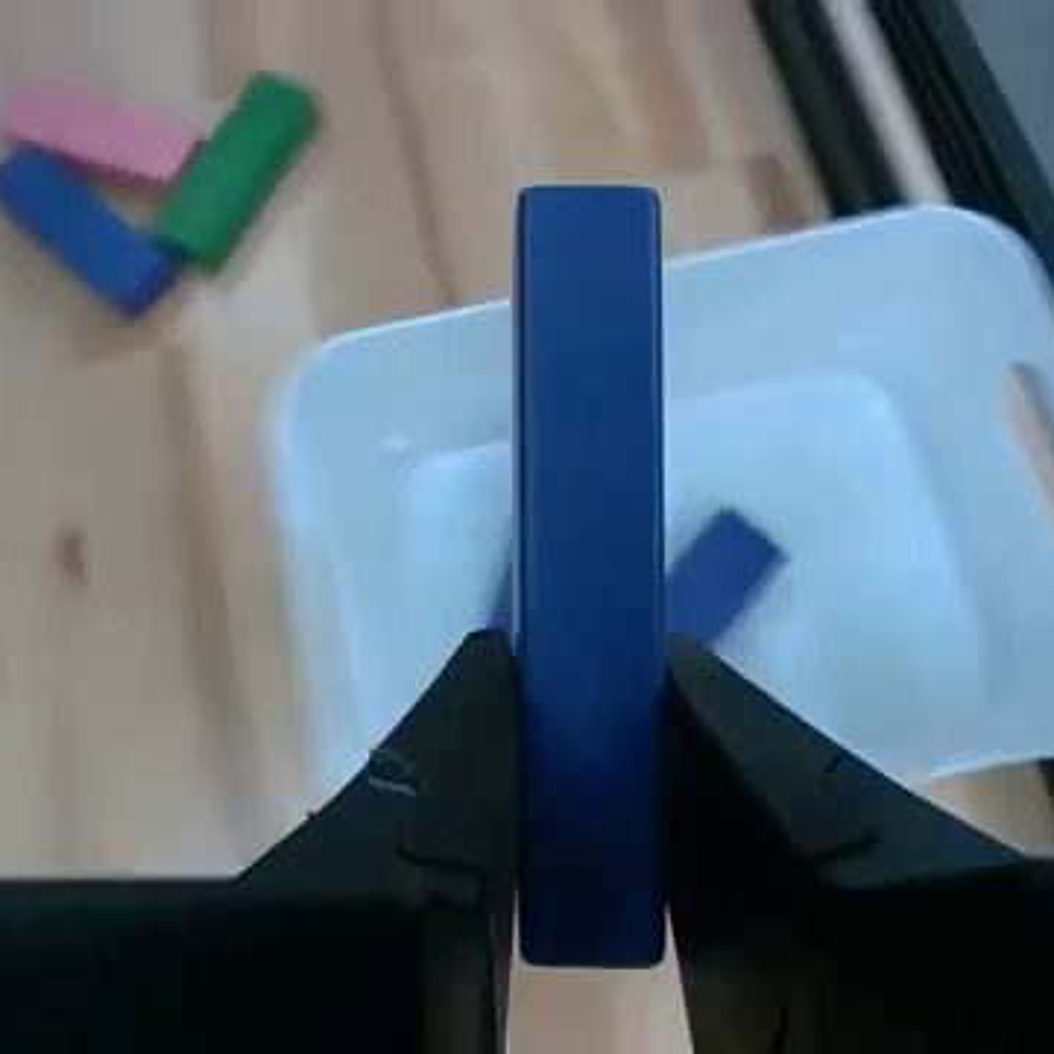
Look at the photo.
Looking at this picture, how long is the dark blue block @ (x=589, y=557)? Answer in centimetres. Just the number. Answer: 7.4
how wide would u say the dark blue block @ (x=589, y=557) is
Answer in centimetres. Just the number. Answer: 1.4
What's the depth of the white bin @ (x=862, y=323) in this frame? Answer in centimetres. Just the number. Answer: 28.0
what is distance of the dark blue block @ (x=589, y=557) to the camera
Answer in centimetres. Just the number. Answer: 9.1
